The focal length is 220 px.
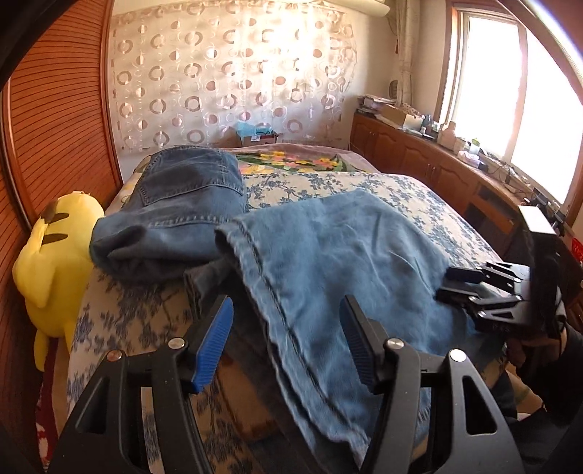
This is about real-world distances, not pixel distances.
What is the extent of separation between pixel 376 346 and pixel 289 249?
118 mm

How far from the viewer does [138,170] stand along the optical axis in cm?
102.4

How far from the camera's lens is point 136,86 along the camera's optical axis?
1.223m

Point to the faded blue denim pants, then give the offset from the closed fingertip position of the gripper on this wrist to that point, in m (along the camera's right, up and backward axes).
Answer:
(328, 255), offset (0.039, 0.025, -0.074)

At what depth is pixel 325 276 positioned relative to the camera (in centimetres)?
18.5

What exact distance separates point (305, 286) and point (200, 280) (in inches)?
3.00

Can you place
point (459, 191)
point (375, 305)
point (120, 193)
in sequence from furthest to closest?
point (459, 191) > point (120, 193) > point (375, 305)

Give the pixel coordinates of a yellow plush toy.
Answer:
(54, 263)

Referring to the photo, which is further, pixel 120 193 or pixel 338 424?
pixel 120 193

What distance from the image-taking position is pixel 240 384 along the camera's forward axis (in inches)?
5.36

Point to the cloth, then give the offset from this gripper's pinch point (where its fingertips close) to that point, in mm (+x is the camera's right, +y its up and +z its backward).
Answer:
(400, 279), offset (113, 1, -68)

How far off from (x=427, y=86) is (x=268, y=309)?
91.19 inches

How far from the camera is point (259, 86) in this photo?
1613 millimetres

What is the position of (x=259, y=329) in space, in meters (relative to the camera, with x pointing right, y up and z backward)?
(-0.019, -0.060, -0.152)

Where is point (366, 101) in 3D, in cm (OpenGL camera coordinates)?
(78.6, 139.2, -177.6)

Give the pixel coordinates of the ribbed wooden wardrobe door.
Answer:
(61, 120)

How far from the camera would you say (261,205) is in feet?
1.103

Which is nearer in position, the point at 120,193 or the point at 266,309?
the point at 266,309

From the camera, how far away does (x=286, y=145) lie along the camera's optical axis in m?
1.341

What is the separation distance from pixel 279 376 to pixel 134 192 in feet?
1.039

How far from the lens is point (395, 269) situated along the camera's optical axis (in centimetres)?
20.9
